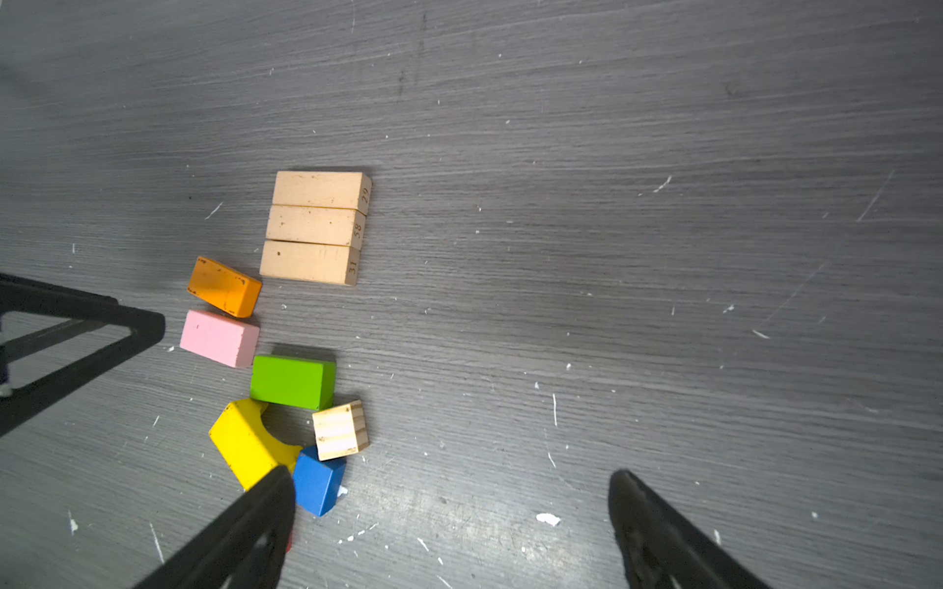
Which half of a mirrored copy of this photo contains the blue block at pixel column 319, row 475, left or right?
Right
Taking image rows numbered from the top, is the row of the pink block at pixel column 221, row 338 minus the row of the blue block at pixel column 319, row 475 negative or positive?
Negative
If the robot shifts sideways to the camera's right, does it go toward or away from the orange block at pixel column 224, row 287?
Away from
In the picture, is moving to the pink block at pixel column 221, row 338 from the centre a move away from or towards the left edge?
Towards
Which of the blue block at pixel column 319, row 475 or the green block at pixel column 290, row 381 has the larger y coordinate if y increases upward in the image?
The green block
